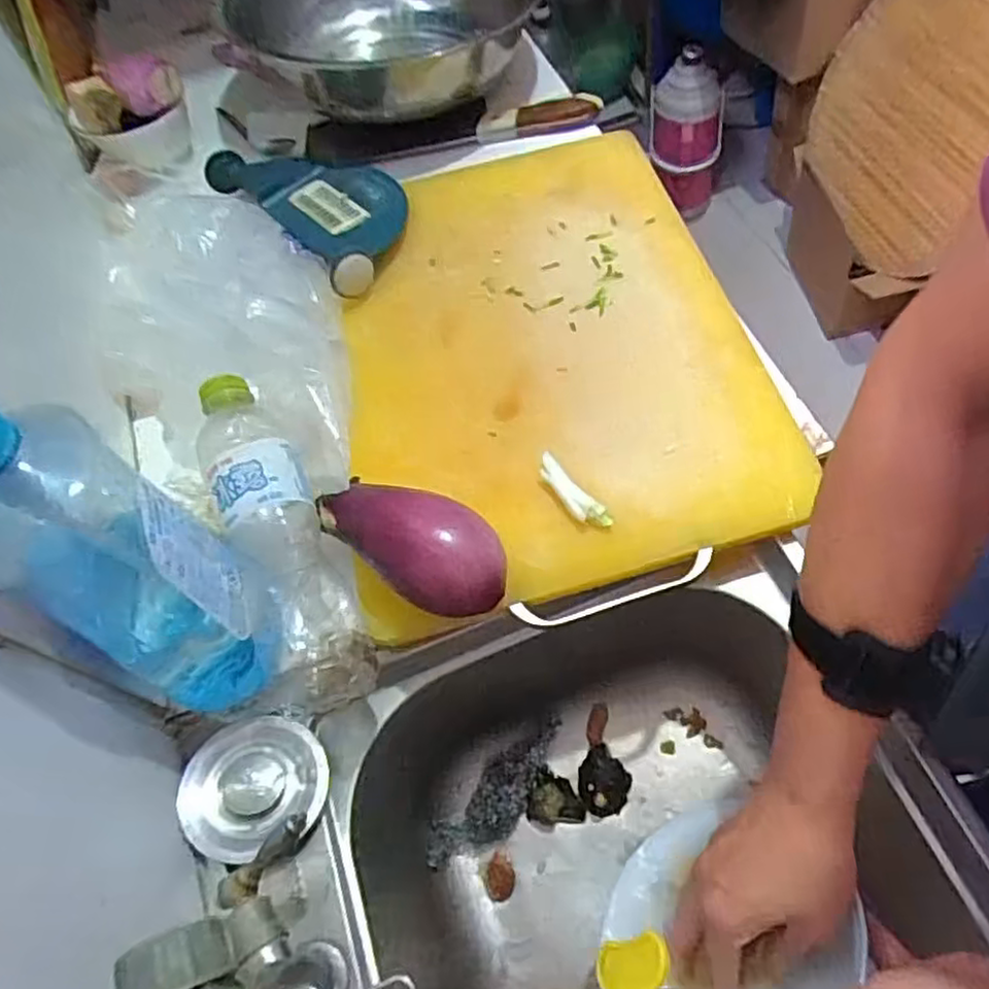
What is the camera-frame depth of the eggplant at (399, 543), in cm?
45.5
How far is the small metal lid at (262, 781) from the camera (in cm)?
43.8
